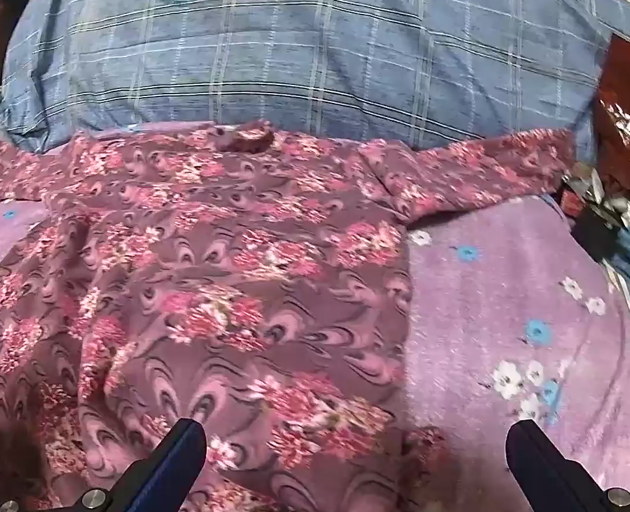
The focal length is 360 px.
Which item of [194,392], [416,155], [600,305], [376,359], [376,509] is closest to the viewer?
[376,509]

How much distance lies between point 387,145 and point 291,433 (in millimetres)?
376

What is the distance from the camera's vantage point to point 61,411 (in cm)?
16.6

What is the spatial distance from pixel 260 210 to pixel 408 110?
0.895 feet

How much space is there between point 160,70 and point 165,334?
0.48 meters

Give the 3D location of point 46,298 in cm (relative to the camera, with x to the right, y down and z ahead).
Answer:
(-21.0, 2.3, 22.1)

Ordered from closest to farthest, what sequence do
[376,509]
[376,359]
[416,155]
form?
[376,509] < [376,359] < [416,155]

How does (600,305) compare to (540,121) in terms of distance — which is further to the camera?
(540,121)

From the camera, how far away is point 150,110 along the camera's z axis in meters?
0.51

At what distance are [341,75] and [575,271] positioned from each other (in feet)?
1.27

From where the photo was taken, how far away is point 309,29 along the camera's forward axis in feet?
1.45

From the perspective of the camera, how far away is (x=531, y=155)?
1.450 ft

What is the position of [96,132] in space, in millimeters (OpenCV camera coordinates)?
(-385, -230, 524)

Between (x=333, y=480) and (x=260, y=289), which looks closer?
(x=333, y=480)

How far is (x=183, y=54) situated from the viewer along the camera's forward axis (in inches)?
18.69

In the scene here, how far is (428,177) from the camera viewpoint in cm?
40.1

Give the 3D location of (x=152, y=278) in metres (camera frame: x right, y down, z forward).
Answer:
(-0.114, 0.012, 0.233)

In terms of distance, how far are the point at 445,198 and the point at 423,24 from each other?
0.953ft

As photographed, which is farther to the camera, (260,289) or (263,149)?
(263,149)

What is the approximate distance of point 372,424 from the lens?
0.16m

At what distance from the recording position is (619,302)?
269mm

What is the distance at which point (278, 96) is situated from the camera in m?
0.48

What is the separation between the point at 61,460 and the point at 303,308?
0.18m
